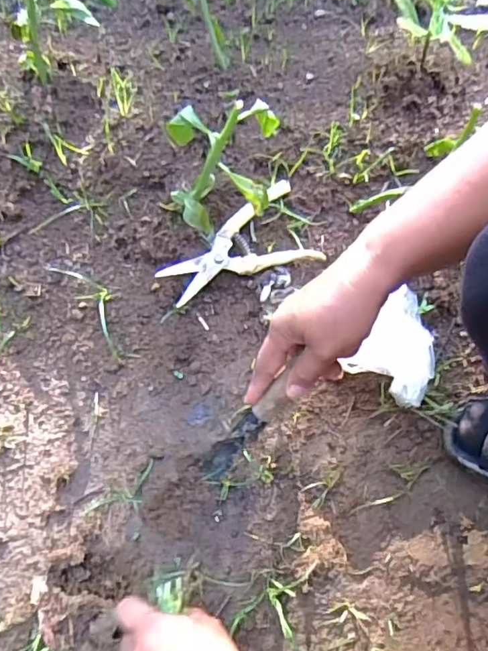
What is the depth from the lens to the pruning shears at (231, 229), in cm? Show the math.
Edge pixels: (176, 309), (303, 247)
Real size across the view ≈ 15.8 cm
Size in pixels = sqrt((303 - 176)^2 + (309 - 247)^2) = 141 px
Focal length ≈ 520 px
Depth = focal length * real size / size in pixels = 520 * 15.8 / 141 = 58.3 cm
